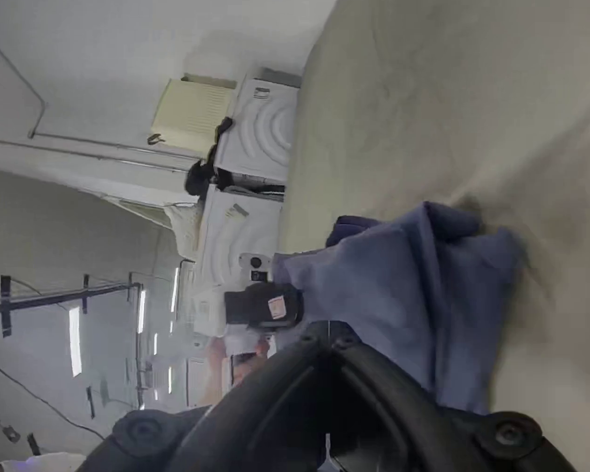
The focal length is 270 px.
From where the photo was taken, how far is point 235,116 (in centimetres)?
121.3

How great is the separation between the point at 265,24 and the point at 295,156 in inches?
29.15

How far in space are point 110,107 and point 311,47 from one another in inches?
76.48

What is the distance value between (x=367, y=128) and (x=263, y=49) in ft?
4.133

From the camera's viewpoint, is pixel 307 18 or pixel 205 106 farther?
pixel 205 106

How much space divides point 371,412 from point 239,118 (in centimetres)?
134.3

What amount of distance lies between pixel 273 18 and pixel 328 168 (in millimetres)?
1041

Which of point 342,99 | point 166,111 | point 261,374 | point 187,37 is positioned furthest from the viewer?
point 166,111

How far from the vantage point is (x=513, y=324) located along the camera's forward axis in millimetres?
85

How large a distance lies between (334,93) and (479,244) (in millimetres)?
462

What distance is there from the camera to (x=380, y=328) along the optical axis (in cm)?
12.1

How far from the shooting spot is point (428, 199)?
16.3 cm

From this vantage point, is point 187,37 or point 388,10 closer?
point 388,10

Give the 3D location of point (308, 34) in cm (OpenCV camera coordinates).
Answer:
(3.7, -96.0, 102.7)

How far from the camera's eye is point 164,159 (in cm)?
197.7

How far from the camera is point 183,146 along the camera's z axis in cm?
153.8

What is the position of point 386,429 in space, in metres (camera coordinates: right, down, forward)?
(0.021, 0.051, 0.055)

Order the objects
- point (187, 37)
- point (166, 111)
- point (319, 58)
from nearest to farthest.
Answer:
point (319, 58), point (187, 37), point (166, 111)

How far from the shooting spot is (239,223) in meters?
1.161

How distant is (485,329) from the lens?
9.4 centimetres

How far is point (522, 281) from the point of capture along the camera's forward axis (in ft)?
0.275

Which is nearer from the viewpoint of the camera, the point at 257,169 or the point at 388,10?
the point at 388,10

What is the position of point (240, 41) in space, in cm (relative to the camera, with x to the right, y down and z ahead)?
(-32.1, -100.1, 113.0)
